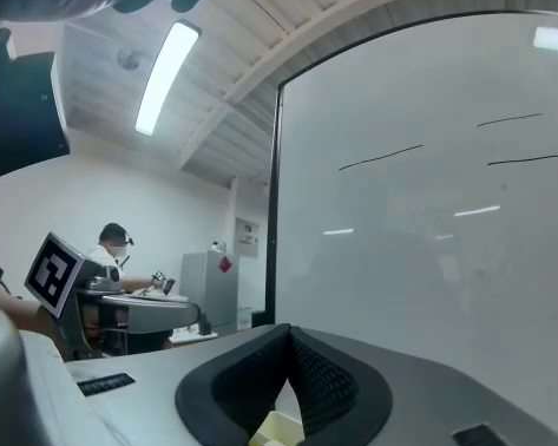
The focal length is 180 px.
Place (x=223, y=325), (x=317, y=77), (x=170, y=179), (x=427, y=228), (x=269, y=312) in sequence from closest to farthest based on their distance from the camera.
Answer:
1. (x=427, y=228)
2. (x=269, y=312)
3. (x=317, y=77)
4. (x=223, y=325)
5. (x=170, y=179)

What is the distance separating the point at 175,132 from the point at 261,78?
1641mm

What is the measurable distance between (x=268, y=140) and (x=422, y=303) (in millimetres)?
2852

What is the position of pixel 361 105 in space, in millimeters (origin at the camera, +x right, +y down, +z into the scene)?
(155, -230, 292)

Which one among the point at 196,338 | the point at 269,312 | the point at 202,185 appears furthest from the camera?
the point at 202,185

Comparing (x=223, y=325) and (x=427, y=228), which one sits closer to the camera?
(x=427, y=228)

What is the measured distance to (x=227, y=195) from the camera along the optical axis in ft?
11.379

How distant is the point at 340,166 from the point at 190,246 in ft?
9.692

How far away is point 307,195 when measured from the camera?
0.319 m

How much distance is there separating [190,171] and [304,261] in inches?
131.34

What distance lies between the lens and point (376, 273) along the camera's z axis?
0.209m

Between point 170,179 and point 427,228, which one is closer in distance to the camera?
point 427,228

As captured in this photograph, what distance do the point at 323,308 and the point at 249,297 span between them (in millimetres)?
3090

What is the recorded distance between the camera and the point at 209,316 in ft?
6.650

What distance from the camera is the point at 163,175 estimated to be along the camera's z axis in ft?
8.748

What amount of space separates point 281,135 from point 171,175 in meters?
3.031

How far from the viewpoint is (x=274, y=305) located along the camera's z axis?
0.982ft

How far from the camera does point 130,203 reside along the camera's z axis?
224.5cm

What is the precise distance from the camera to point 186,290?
2.240 meters

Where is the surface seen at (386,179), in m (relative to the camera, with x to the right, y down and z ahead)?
(0.155, -0.065, 0.232)

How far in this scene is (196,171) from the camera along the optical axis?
3.112 meters

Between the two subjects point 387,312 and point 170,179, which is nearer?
point 387,312

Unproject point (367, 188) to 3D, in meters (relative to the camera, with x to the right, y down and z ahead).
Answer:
(0.132, -0.054, 0.248)
